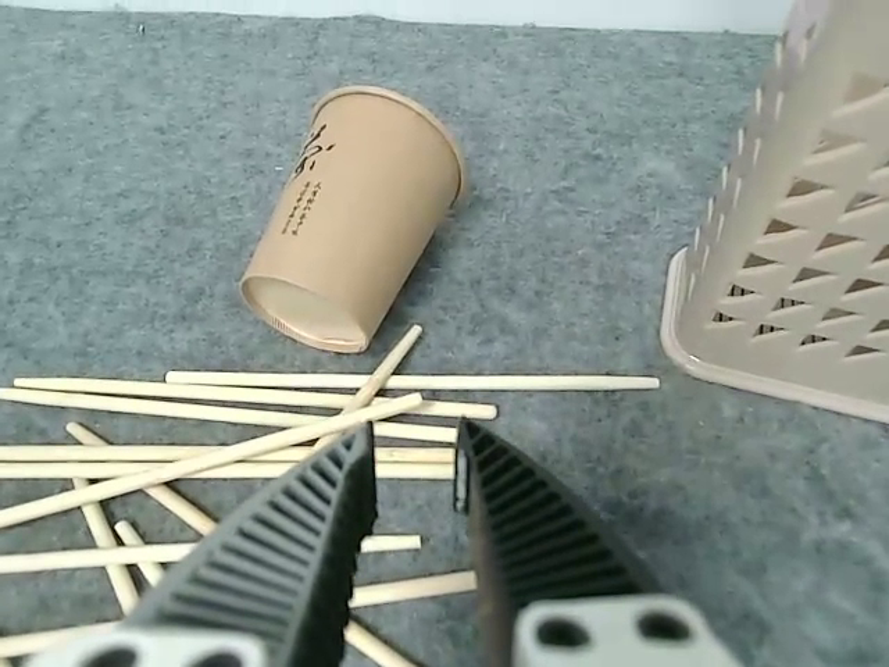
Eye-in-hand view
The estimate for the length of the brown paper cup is 0.099 m.
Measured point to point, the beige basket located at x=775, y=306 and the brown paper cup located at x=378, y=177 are 0.137 m apart.
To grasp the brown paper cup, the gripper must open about 0.055 m.
